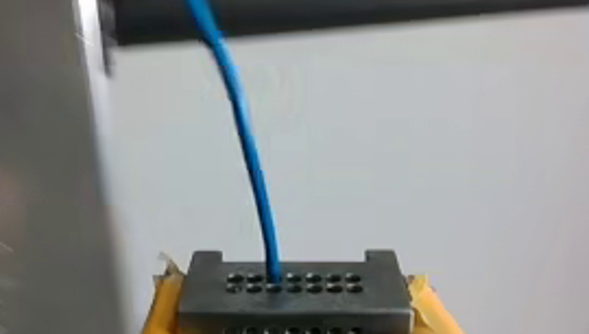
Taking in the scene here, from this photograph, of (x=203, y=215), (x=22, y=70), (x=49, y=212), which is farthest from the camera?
(x=203, y=215)

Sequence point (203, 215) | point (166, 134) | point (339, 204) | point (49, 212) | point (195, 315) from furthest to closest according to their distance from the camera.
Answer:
point (339, 204)
point (203, 215)
point (166, 134)
point (49, 212)
point (195, 315)

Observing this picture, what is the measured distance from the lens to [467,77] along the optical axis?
42.98 inches

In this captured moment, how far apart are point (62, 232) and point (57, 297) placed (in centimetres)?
3.6

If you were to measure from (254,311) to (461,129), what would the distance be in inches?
41.63

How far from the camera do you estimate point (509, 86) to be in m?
1.118

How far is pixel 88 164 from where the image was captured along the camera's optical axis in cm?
28.8

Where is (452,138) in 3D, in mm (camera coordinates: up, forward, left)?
(48, 1128, -269)

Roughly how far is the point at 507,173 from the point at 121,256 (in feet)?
3.251

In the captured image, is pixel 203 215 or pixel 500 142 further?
pixel 500 142

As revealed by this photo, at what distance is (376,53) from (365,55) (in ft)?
0.058

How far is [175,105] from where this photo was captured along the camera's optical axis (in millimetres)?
935

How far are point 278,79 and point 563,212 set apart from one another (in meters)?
0.628

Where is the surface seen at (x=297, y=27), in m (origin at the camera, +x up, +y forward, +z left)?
(0.066, 0.315, -0.001)

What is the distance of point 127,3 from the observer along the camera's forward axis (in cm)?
28.7

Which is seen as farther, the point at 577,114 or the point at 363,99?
the point at 577,114

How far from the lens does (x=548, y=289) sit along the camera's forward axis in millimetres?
1315

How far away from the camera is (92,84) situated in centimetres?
27.6

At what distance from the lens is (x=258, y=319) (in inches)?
4.39

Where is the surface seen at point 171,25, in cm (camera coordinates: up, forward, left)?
(6.3, 29.7, 5.5)

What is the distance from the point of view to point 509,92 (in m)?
1.123

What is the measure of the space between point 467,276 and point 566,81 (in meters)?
0.392

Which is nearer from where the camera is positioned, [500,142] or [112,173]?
[112,173]
